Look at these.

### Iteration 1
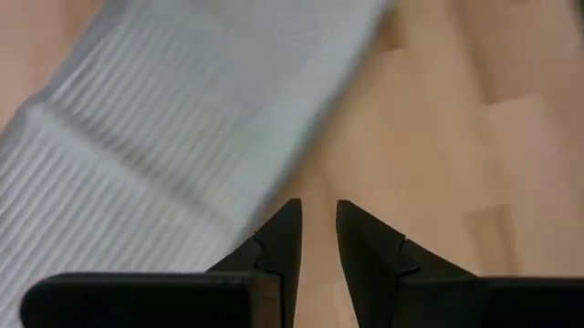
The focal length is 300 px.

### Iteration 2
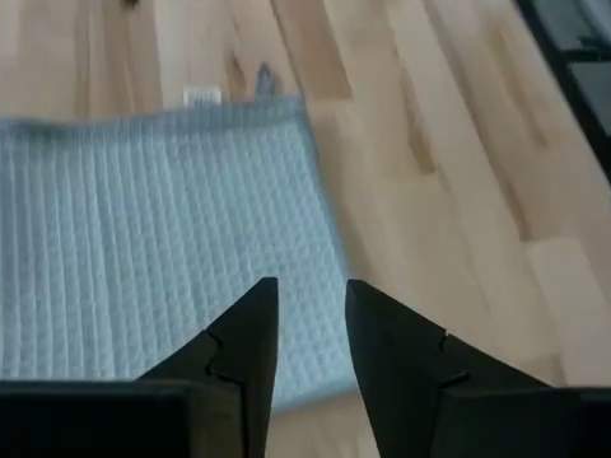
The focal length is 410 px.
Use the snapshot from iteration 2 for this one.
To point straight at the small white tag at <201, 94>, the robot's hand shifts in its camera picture up.
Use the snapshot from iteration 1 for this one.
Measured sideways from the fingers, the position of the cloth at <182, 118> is 85 mm to the left.
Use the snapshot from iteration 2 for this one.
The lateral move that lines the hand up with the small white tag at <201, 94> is 63 mm to the left.
